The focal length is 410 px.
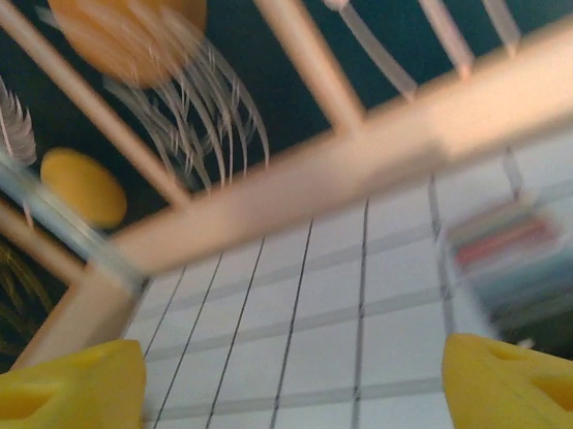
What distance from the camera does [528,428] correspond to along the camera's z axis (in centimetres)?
6.3

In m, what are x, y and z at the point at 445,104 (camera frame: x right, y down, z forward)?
(0.213, -0.147, 0.546)

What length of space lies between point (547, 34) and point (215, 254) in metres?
0.616

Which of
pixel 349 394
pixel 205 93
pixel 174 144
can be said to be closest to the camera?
pixel 349 394

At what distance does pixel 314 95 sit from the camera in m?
0.575

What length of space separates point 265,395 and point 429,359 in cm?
19.7

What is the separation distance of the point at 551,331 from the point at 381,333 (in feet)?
0.572

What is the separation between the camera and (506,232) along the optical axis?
0.375 metres

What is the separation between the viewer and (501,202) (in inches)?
18.88

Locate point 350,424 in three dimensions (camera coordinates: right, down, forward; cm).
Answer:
(6.1, 20.2, 39.3)

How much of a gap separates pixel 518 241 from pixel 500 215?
39mm

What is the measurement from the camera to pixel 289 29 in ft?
1.719

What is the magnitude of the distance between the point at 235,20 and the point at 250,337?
426mm

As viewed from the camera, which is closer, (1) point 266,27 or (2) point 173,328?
(1) point 266,27

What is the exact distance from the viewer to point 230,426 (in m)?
0.474

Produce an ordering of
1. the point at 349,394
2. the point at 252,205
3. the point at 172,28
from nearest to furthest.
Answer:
the point at 349,394
the point at 172,28
the point at 252,205

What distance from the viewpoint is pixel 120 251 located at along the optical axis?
35.11 inches

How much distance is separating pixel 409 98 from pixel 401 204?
5.72 inches

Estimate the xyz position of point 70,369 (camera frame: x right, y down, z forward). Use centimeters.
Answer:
(-4.1, 2.9, 7.6)

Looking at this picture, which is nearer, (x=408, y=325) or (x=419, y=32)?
(x=408, y=325)

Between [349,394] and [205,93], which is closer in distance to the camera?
[349,394]

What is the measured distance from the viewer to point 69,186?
796 millimetres

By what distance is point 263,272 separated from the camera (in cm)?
65.9
